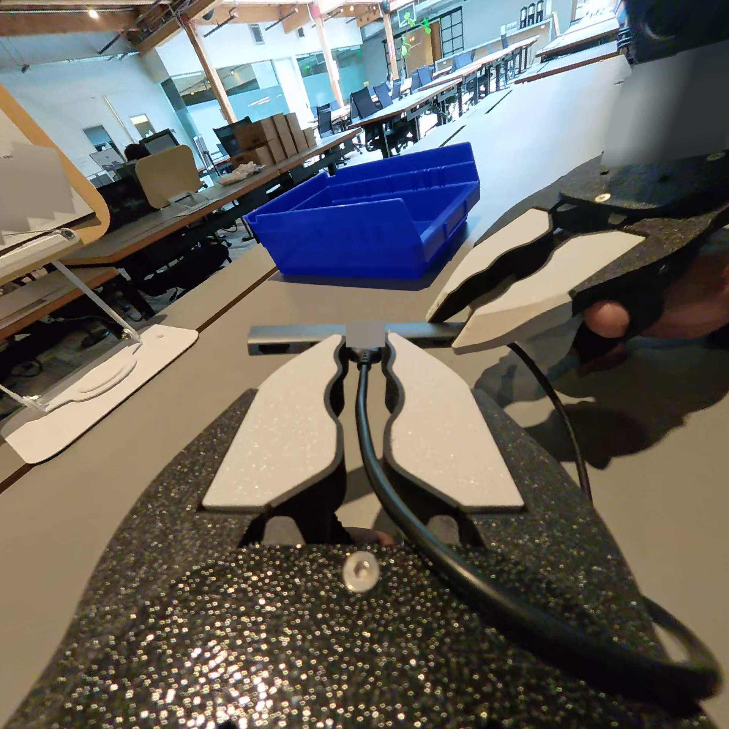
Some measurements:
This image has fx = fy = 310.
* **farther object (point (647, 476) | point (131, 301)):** Point (131, 301)
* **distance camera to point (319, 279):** 477mm
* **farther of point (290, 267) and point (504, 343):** Point (290, 267)
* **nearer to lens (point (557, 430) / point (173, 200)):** Point (557, 430)
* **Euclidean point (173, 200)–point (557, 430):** 2137mm
